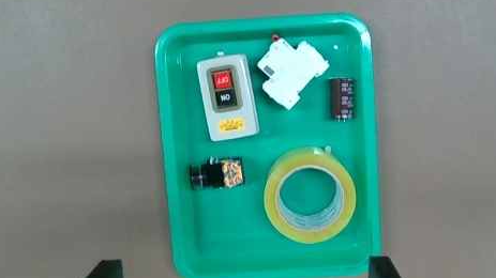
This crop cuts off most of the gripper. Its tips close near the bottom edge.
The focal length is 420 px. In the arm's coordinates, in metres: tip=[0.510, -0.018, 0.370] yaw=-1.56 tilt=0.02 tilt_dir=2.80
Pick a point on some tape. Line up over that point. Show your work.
Tape: at (319, 227)
Spot straight below the gripper: (268, 127)
Gap right in the image ~ 0.061 m
Gap up in the image ~ -0.118 m
Image right, in the arm's axes = (cos(yaw), sin(yaw)) = (cos(-1.56), sin(-1.56)) = (0.011, -1.000)
Image up, in the arm's axes = (-sin(yaw), cos(yaw)) = (1.000, 0.011)
Move = gap right * image right + gap up * image up = 0.061 * (0.011, -1.000) + (-0.118) * (1.000, 0.011) = (-0.117, -0.062) m
Goal = tip + move = (0.510, -0.018) + (-0.117, -0.062) = (0.393, -0.080) m
Distance to move = sqrt((-0.117)**2 + (-0.062)**2) = 0.132 m
Lined up already (within 0.02 m)? 0.132 >= 0.02, so no
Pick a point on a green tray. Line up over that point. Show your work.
Green tray: at (224, 238)
Spot straight below the gripper: (268, 127)
Gap right in the image ~ -0.062 m
Gap up in the image ~ -0.148 m
Image right, in the arm's axes = (cos(yaw), sin(yaw)) = (cos(-1.56), sin(-1.56)) = (0.011, -1.000)
Image up, in the arm's axes = (-sin(yaw), cos(yaw)) = (1.000, 0.011)
Move = gap right * image right + gap up * image up = -0.062 * (0.011, -1.000) + (-0.148) * (1.000, 0.011) = (-0.149, 0.060) m
Goal = tip + move = (0.510, -0.018) + (-0.149, 0.060) = (0.361, 0.042) m
Distance to move = sqrt((-0.149)**2 + 0.060**2) = 0.161 m
Lined up already (within 0.02 m)? 0.161 >= 0.02, so no
